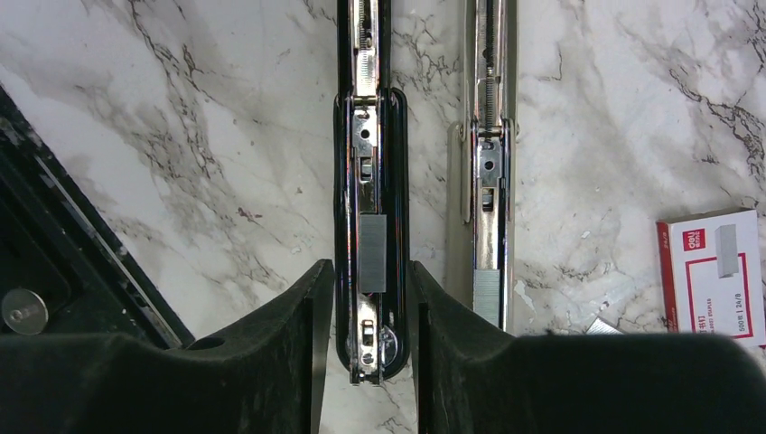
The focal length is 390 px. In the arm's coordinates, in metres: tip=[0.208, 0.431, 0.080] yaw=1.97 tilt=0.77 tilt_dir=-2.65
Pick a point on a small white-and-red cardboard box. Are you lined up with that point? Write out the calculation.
Small white-and-red cardboard box: pixel (708, 241)
Where the gripper would land if lowered vertically: (381, 251)
Gap right in the picture ≈ 0.156 m
Gap up in the picture ≈ 0.002 m
Picture right, in the arm's axes = (cos(yaw), sin(yaw)) = (cos(1.97), sin(1.97)) = (-0.389, 0.921)
Picture up, in the arm's axes = (-sin(yaw), cos(yaw)) = (-0.921, -0.389)
Move = gap right × picture right + gap up × picture up = 0.156 × (-0.389, 0.921) + 0.002 × (-0.921, -0.389) = (-0.063, 0.143) m
Goal = tip + move = (0.208, 0.431) + (-0.063, 0.143) = (0.145, 0.574) m
Distance to move = √((-0.063)² + 0.143²) = 0.156 m
Lined up (within 0.02 m)? 0.156 ≥ 0.02, so no
